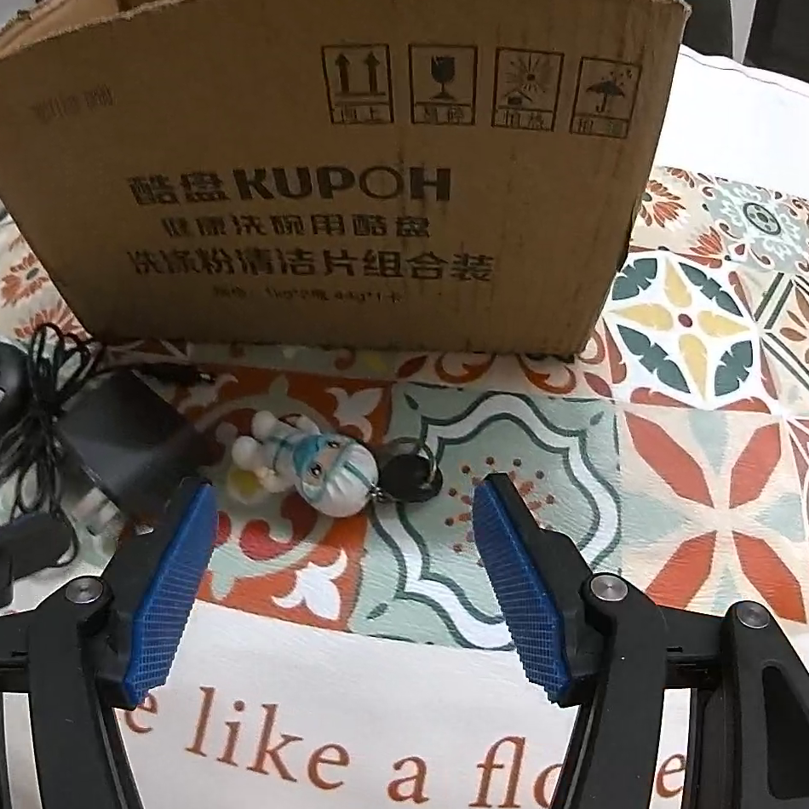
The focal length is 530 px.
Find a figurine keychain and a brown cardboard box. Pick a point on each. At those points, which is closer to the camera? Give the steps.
Figurine keychain: at (336, 473), depth ≈ 16.1 cm
Brown cardboard box: at (388, 131), depth ≈ 13.3 cm
Depths: 13.3 < 16.1
Closer: brown cardboard box
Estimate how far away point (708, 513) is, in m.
0.157
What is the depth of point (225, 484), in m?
0.189
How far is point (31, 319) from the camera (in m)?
0.258
